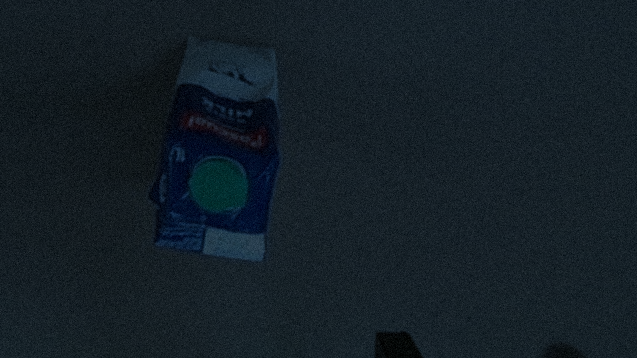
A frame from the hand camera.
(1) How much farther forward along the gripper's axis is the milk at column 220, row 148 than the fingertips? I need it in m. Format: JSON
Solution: {"answer_m": 0.247}
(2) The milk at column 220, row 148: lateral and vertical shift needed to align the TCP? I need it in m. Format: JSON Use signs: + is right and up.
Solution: {"right_m": 0.013, "up_m": 0.001}
